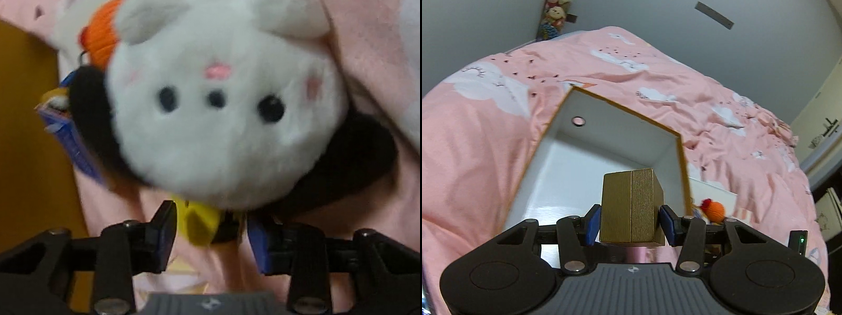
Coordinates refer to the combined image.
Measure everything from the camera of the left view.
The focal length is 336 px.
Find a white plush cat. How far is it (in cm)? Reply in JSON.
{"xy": [227, 92], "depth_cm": 8.4}
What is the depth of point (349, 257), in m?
0.080
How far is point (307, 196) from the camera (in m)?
0.107
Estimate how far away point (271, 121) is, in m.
0.085
